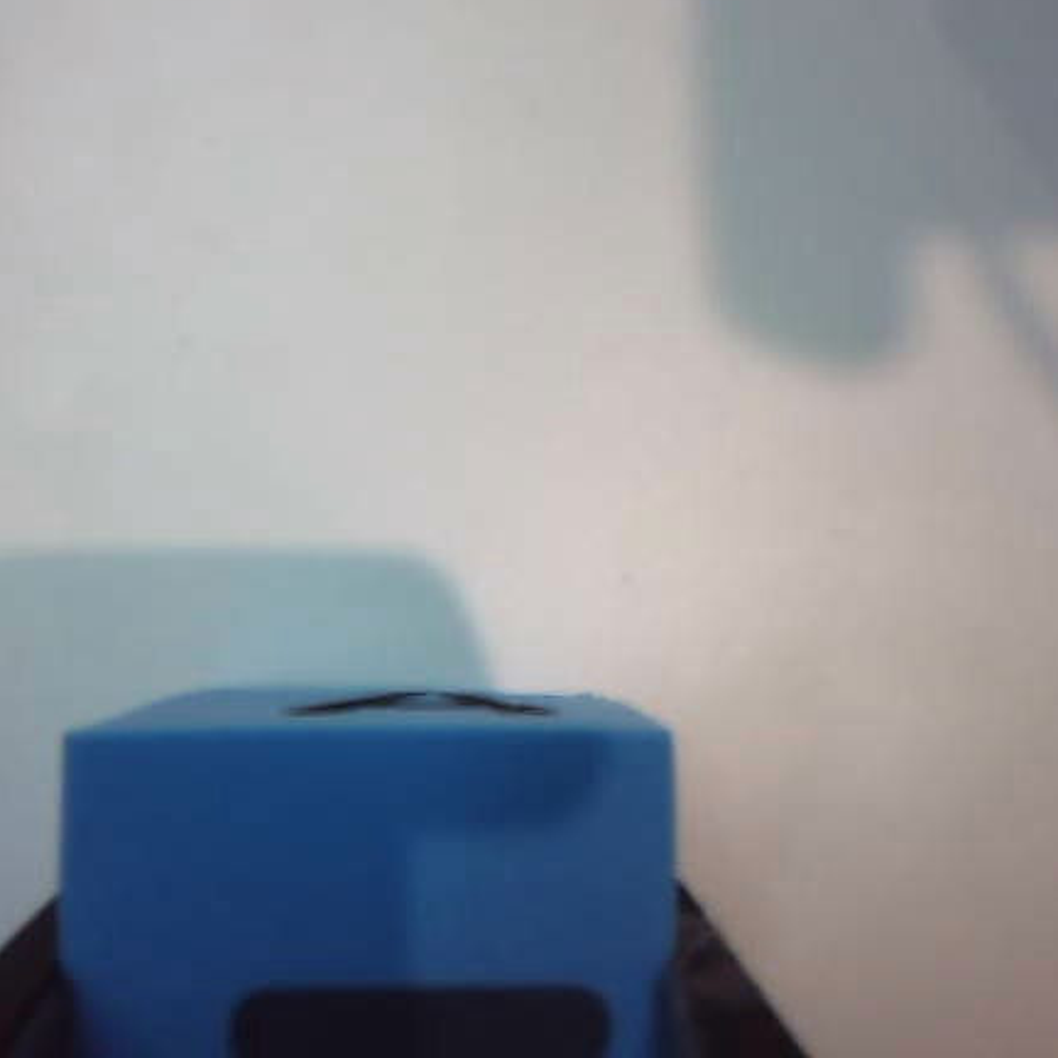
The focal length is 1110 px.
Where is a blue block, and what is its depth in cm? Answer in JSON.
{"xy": [336, 855], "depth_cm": 8.6}
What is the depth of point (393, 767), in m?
0.088
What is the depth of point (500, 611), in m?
0.141
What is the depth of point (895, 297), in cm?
14.5
